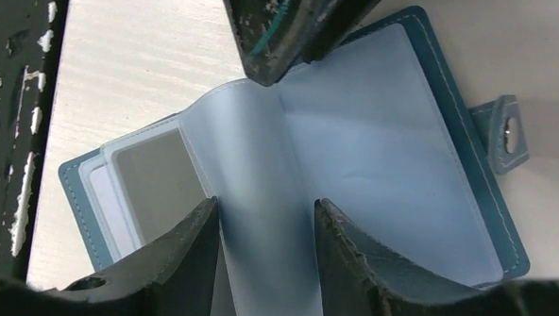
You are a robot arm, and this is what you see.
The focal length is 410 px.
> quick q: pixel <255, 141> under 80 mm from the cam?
no
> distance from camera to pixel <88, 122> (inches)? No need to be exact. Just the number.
7
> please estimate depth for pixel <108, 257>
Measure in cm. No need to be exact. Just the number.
17
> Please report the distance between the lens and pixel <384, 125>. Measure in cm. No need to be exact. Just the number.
15
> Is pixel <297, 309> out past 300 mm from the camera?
no
